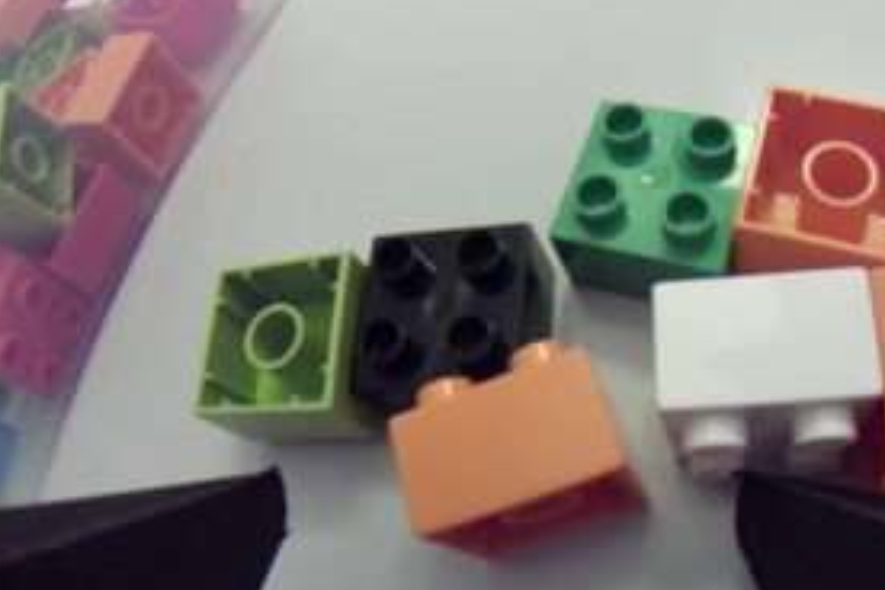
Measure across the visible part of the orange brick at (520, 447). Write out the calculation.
Physical size ≈ 3.2 cm
Opposite edges: (403, 493), (609, 414)
Size in pixels = sqrt((609 - 403)^2 + (493 - 414)^2) = 221 px
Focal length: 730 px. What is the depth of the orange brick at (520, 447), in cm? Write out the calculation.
Distance = focal length * physical size / size in pixels = 730 * 3.2 / 221 = 10.6 cm
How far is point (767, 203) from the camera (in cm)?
12.0
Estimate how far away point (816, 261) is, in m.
0.109
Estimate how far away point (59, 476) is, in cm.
16.3
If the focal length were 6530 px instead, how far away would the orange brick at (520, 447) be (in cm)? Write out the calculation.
Distance = focal length * physical size / size in pixels = 6530 * 3.2 / 221 = 94.6 cm
